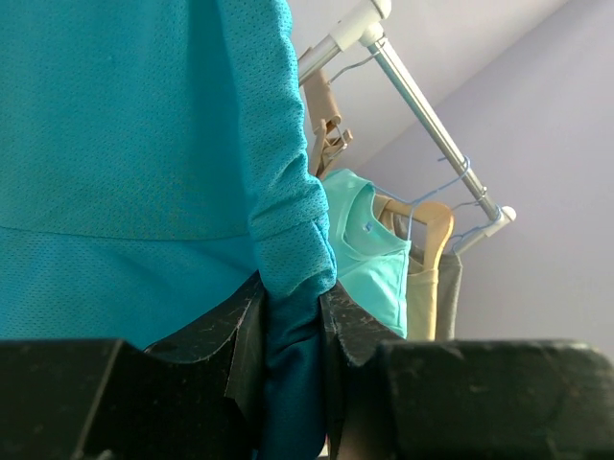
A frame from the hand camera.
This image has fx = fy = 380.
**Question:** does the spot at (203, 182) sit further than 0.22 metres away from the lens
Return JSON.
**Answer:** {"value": false}

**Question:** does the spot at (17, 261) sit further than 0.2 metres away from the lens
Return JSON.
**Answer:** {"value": false}

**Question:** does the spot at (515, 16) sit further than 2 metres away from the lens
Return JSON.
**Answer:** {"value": false}

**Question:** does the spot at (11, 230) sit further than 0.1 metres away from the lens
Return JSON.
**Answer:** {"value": true}

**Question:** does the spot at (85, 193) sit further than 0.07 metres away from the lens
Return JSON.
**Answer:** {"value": true}

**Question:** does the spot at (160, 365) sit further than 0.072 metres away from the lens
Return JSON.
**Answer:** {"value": false}

